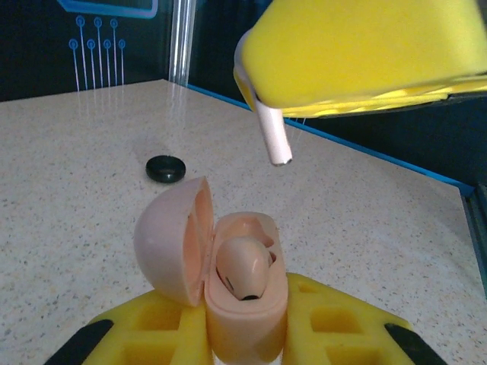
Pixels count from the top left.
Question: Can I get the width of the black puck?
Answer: 4.7 centimeters

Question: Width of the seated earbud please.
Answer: 1.3 centimeters

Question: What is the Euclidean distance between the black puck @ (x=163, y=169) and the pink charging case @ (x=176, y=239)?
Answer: 31.0 centimeters

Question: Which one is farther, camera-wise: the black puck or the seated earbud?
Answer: The black puck

